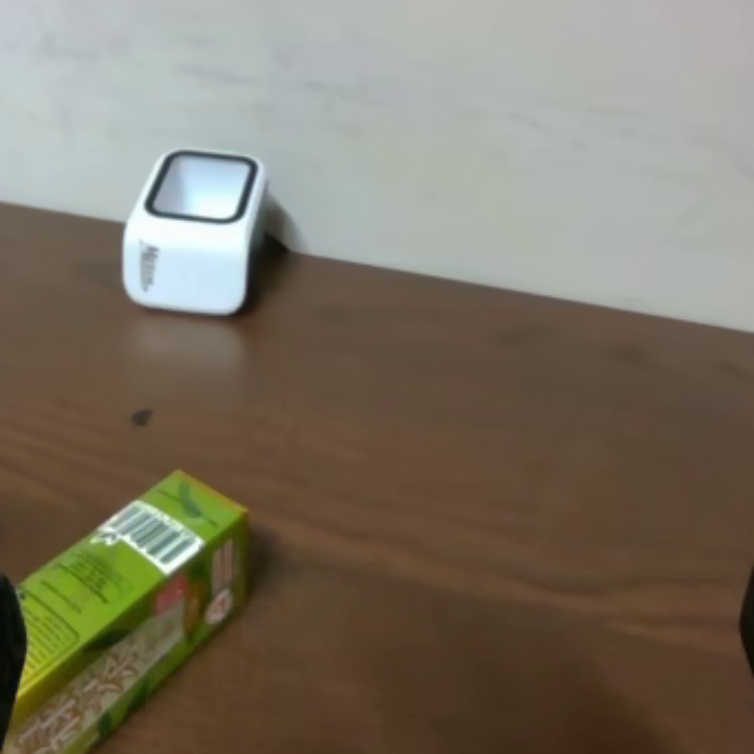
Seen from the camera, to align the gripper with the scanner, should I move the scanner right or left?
right
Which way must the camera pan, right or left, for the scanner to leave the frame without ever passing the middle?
right
